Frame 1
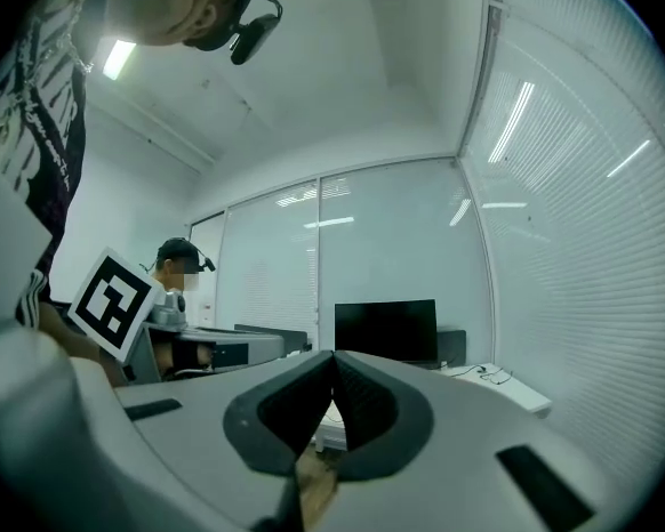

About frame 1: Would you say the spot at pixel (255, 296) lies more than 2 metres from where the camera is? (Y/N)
N.
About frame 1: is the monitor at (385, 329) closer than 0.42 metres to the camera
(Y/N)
N.
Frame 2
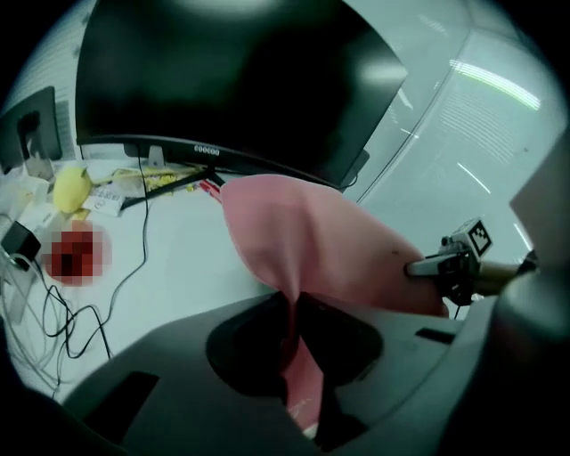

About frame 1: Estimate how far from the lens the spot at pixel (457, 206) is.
About 1.10 metres.
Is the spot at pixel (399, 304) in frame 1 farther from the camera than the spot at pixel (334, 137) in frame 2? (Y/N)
Y.
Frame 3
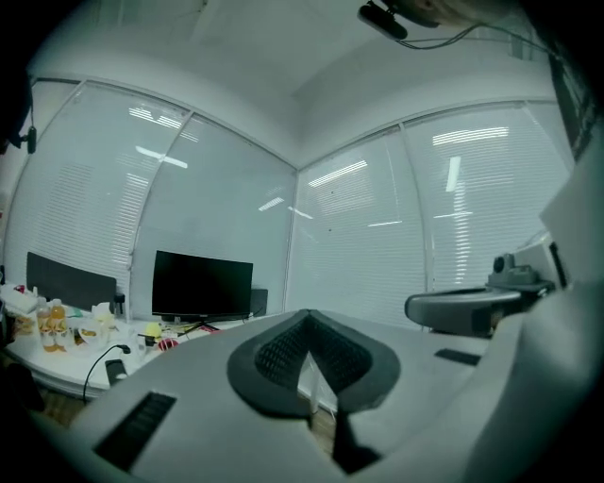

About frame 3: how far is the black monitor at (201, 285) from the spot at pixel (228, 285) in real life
About 0.17 metres.
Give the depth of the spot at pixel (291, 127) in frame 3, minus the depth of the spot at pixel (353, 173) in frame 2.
1.10 metres.
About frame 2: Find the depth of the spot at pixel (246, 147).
About 0.21 metres.
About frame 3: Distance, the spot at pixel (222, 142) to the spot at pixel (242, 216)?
About 0.69 metres.
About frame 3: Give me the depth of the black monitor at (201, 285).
About 0.73 metres.
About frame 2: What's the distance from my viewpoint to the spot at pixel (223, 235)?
About 0.23 metres.
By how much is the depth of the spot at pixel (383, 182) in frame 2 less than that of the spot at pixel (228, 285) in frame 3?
0.22 metres.
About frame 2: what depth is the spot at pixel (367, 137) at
About 0.25 metres.
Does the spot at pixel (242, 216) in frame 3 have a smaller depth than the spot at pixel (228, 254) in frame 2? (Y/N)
N.
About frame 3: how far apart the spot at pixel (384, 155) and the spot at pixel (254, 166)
About 1.14 metres.
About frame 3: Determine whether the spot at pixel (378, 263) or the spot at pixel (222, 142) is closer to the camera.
The spot at pixel (378, 263).
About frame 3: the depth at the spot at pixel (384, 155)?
About 0.93 metres.
